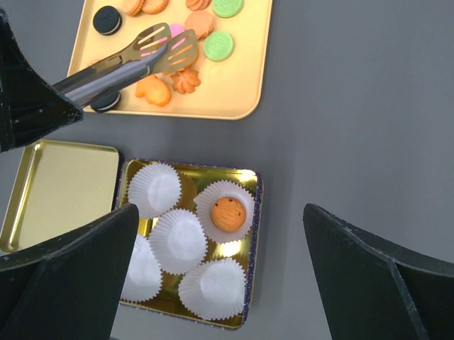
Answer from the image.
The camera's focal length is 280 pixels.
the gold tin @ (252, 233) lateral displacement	1.2 inches to the right
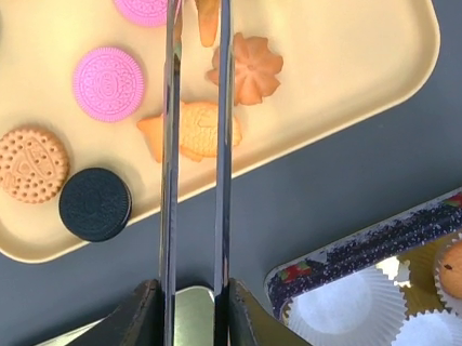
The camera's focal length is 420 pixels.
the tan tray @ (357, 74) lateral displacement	4.0 inches to the right
